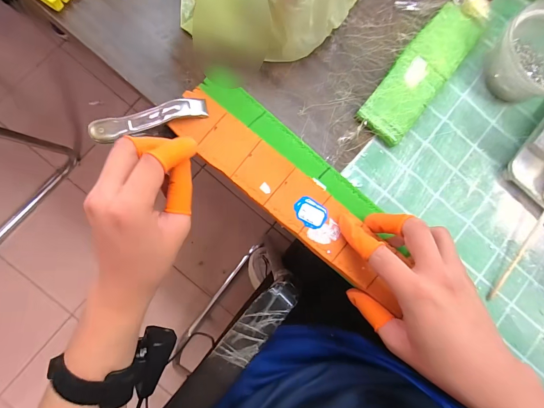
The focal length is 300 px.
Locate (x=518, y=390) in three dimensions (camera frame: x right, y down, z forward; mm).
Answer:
(186, 141, 222)

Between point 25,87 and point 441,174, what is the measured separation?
120.1 cm

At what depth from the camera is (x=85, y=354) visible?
243mm

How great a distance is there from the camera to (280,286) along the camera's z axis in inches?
13.81

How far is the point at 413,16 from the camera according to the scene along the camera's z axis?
1.208 ft

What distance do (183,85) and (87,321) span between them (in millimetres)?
249

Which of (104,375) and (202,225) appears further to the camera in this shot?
(202,225)

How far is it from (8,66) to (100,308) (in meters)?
1.047

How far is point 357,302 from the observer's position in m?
0.297

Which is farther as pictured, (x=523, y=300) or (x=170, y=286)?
(x=170, y=286)

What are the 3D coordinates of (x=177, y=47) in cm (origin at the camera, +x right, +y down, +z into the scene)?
(-10.2, -16.7, 32.8)

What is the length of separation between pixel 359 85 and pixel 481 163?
16.8 cm

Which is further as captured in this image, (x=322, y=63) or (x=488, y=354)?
(x=322, y=63)

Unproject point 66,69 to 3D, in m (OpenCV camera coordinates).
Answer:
(-0.620, -0.404, 0.906)

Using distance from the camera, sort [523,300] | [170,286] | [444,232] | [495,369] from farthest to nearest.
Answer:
[170,286]
[523,300]
[444,232]
[495,369]

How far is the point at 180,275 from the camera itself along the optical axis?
901mm

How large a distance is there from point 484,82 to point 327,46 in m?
0.191

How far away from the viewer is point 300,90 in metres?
0.339

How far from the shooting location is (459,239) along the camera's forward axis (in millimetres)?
335

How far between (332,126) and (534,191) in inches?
9.12

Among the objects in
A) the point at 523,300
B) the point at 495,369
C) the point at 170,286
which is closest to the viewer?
the point at 495,369

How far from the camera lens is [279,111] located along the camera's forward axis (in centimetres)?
33.2

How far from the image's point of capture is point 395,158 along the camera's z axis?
0.341 m
